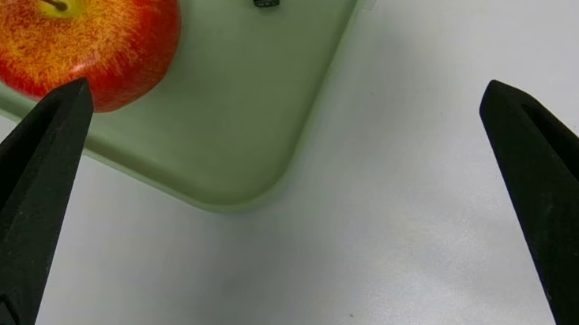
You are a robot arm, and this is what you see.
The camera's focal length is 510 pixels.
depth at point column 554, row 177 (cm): 8.9
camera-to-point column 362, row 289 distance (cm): 23.2
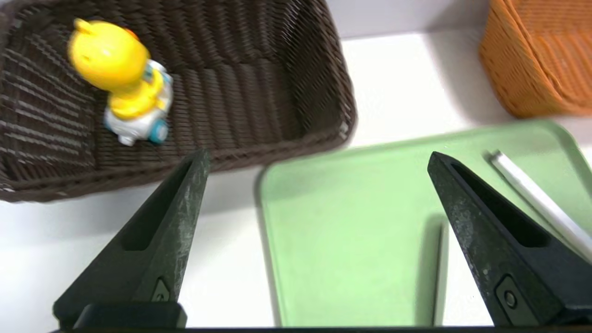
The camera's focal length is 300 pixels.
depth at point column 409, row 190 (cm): 33.5
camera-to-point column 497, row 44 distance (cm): 36.0
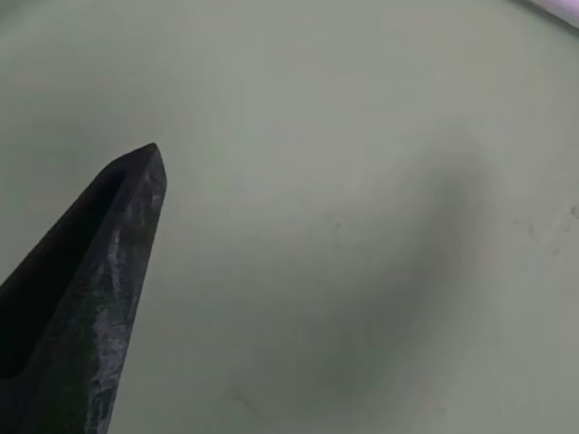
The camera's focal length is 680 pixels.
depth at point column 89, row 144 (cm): 21.7
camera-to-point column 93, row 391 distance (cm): 9.1
